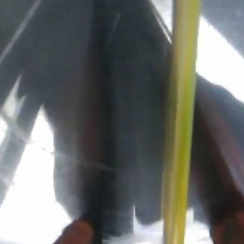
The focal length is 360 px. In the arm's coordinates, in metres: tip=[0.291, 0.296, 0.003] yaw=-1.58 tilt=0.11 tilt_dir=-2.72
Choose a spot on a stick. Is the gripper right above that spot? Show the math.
Stick: pixel (179, 167)
Spot straight below the gripper: (163, 224)
Error right in the picture: about 0.003 m
Error up in the picture: about 0.029 m
Picture right, in the arm's axes = (cos(yaw), sin(yaw)) = (cos(-1.58), sin(-1.58)) = (-0.009, -1.000)
Picture up, in the arm's axes = (-sin(yaw), cos(yaw)) = (1.000, -0.009)
Move = error right * picture right + error up * picture up = 0.003 * (-0.009, -1.000) + 0.029 * (1.000, -0.009) = (0.029, -0.003) m
Goal = tip + move = (0.291, 0.296) + (0.029, -0.003) = (0.320, 0.293) m
Distance to move = sqrt(0.029^2 + (-0.003)^2) = 0.029 m
Lined up (within 0.02 m)? 0.029 >= 0.02, so no
